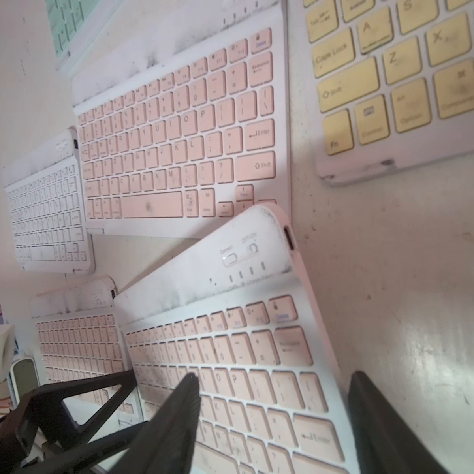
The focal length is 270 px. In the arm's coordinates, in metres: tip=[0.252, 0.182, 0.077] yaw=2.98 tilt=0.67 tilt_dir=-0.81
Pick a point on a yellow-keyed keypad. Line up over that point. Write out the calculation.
Yellow-keyed keypad: pixel (402, 61)
Where the gripper would land: (309, 352)
Error right in the picture ≈ 0.028 m
Error up in the picture ≈ 0.124 m
Picture right, in the arm's axes = (cos(yaw), sin(yaw)) = (cos(2.98), sin(2.98)) = (-0.987, 0.161)
Picture up, in the arm's axes = (-sin(yaw), cos(yaw)) = (-0.161, -0.987)
Move = error right × picture right + error up × picture up = 0.028 × (-0.987, 0.161) + 0.124 × (-0.161, -0.987) = (-0.048, -0.118) m
Target = tip + move = (0.252, 0.182) + (-0.048, -0.118) = (0.204, 0.064) m
Distance to move = √((-0.048)² + (-0.118)²) = 0.127 m
Lined up before the move (within 0.02 m)? 0.127 ≥ 0.02, so no
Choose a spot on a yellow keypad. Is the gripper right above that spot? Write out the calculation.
Yellow keypad: pixel (449, 40)
Where the gripper would land: (309, 352)
Error right in the picture ≈ 0.047 m
Error up in the picture ≈ 0.127 m
Picture right, in the arm's axes = (cos(yaw), sin(yaw)) = (cos(2.98), sin(2.98)) = (-0.987, 0.161)
Picture up, in the arm's axes = (-sin(yaw), cos(yaw)) = (-0.161, -0.987)
Move = error right × picture right + error up × picture up = 0.047 × (-0.987, 0.161) + 0.127 × (-0.161, -0.987) = (-0.067, -0.118) m
Target = tip + move = (0.252, 0.182) + (-0.067, -0.118) = (0.185, 0.064) m
Distance to move = √((-0.067)² + (-0.118)²) = 0.136 m
Lined up (within 0.02 m)? 0.136 ≥ 0.02, so no
